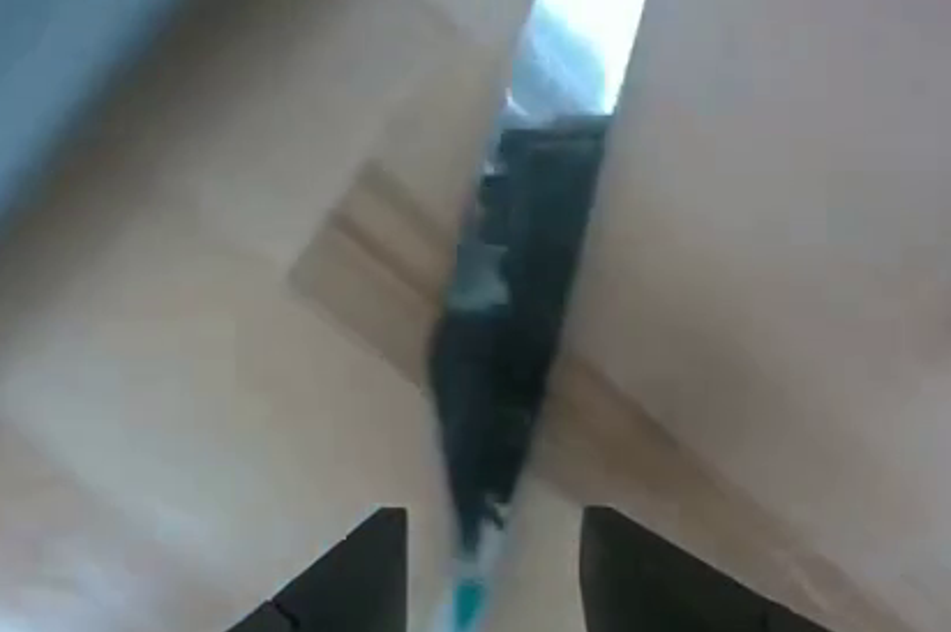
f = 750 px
1. Need depth of the knife at (x=488, y=381) from the camera. In inches, please.
4.7
2. Tell me how to nudge the arm so it's aiming right at the knife at (x=488, y=381). In inches, please. Count left and down as positive.
[+0.0, -0.7]
